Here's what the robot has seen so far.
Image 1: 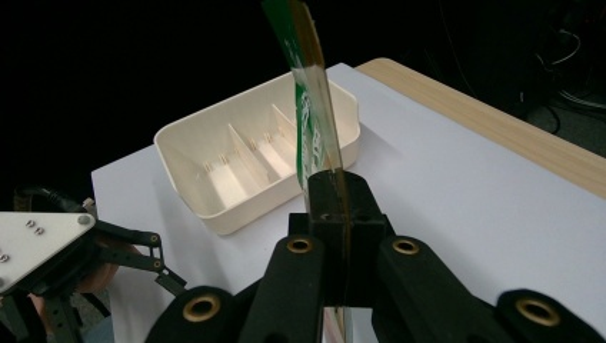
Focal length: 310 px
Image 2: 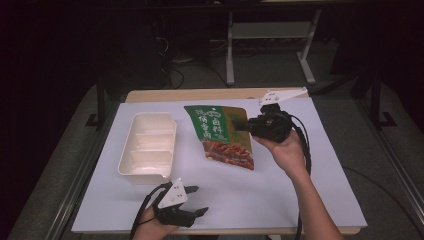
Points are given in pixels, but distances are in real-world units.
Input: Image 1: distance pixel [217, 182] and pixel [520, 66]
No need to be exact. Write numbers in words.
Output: one hundred thirty-six centimetres
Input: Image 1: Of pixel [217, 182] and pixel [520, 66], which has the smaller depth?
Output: pixel [217, 182]
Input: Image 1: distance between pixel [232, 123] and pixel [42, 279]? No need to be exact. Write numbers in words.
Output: twenty-seven centimetres
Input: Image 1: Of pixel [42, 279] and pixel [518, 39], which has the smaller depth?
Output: pixel [42, 279]
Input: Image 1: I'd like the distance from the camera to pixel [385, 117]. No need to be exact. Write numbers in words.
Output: fifty centimetres
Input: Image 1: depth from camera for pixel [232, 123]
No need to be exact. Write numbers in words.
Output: forty-four centimetres
